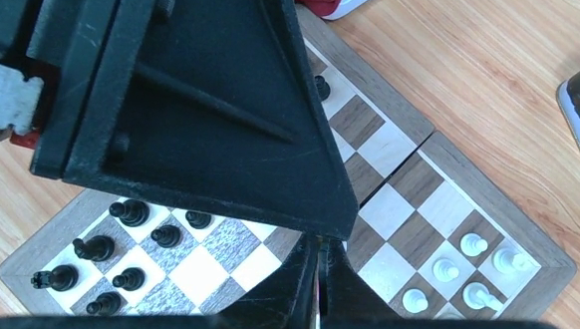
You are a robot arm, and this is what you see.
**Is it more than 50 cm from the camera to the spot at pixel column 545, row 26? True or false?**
False

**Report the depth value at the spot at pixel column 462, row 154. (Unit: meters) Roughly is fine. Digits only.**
0.30

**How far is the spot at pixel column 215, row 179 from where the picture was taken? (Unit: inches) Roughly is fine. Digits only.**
4

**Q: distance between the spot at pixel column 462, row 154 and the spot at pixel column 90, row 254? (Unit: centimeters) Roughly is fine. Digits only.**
26

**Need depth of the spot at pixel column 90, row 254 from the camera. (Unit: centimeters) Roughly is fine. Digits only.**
28

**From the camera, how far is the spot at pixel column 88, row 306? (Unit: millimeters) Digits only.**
276

